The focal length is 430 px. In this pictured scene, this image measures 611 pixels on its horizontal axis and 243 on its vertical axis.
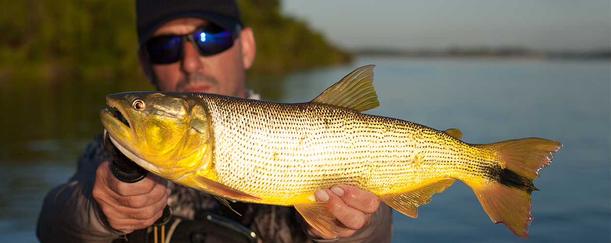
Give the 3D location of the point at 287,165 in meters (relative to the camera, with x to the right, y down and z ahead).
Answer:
(-0.09, 0.22, 2.15)

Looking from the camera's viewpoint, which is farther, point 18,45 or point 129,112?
point 18,45

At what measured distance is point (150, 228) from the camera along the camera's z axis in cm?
292

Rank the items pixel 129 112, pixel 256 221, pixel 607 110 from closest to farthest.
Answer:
1. pixel 129 112
2. pixel 256 221
3. pixel 607 110

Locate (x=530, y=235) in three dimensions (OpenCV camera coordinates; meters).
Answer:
(2.94, 1.49, 5.57)

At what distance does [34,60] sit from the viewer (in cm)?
3206

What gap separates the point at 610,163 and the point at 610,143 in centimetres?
196

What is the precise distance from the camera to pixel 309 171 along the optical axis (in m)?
2.19

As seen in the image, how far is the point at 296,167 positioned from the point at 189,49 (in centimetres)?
201

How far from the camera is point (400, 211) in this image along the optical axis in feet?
8.02

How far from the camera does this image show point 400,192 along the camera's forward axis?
2.42m

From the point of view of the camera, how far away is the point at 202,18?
12.2 ft

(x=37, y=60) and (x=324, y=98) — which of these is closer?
(x=324, y=98)

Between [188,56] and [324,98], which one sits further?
[188,56]

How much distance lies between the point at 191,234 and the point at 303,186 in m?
1.19

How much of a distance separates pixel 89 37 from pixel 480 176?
38548 mm

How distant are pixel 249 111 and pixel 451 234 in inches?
172

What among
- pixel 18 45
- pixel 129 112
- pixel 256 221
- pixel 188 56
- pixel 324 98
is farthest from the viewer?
pixel 18 45

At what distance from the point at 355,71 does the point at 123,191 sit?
140 cm

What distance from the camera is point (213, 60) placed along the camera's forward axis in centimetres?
377

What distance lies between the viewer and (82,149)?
32.0ft

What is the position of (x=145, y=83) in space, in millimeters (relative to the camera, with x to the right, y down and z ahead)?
(-9766, -2337, 26047)

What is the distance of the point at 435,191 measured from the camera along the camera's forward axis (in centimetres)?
245
